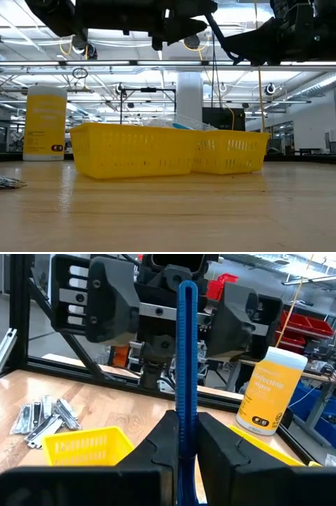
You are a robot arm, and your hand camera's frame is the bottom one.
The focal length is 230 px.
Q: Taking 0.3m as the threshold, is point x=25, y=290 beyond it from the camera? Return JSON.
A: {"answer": true}
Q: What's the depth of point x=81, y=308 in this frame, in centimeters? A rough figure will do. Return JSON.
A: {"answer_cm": 18}
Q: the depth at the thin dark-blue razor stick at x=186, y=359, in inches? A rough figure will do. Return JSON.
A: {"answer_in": 4}
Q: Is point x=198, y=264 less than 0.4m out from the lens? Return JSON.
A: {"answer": true}
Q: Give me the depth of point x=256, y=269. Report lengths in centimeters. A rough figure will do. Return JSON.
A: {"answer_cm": 452}
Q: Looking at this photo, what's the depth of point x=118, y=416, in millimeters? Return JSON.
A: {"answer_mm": 506}
